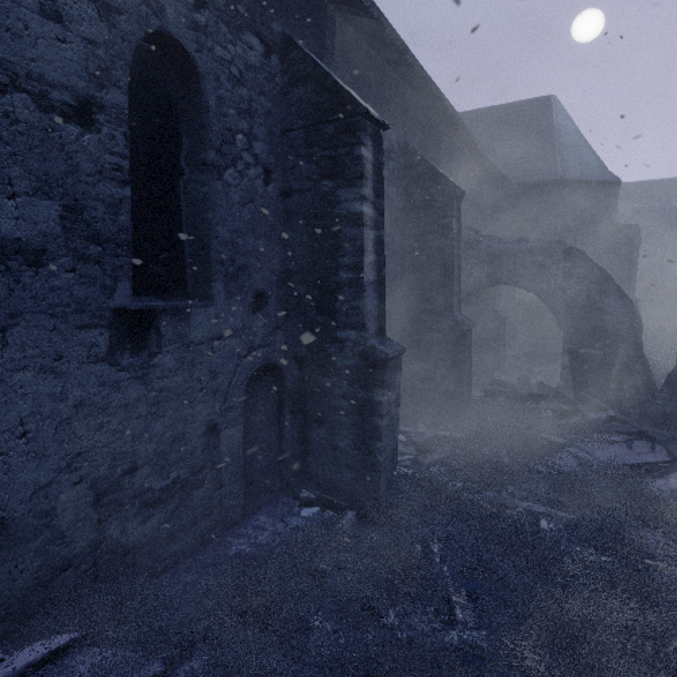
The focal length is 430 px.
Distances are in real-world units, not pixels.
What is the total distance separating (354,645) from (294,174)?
5.10 m

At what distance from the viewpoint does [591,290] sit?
10.1m

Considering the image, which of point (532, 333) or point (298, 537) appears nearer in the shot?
point (298, 537)

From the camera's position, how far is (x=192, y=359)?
179 inches

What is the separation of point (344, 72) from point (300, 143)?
232 cm

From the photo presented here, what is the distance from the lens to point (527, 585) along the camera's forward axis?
4017 mm

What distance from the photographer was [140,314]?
3952mm

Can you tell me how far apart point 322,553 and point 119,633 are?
1898 mm

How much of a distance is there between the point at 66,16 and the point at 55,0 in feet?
0.37

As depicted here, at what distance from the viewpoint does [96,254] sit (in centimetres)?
352

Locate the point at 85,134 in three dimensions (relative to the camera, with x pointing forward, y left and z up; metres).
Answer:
(3.35, 2.09, 1.69)

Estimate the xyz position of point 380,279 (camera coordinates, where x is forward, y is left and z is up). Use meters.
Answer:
(5.65, -0.53, 0.78)

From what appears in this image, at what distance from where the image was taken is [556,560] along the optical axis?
4.67 metres

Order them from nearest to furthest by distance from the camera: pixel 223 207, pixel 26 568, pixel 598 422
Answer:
1. pixel 26 568
2. pixel 223 207
3. pixel 598 422

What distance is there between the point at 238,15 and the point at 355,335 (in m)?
3.94

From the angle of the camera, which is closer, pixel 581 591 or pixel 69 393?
pixel 69 393

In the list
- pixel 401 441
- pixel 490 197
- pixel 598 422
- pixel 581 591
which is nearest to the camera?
pixel 581 591

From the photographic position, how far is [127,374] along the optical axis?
3881mm

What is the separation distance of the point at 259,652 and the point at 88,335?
2777mm

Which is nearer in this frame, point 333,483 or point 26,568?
point 26,568

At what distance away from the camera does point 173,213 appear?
4.55 meters

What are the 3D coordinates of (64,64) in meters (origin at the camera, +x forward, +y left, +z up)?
(3.15, 2.16, 2.16)

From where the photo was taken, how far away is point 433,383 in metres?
9.46
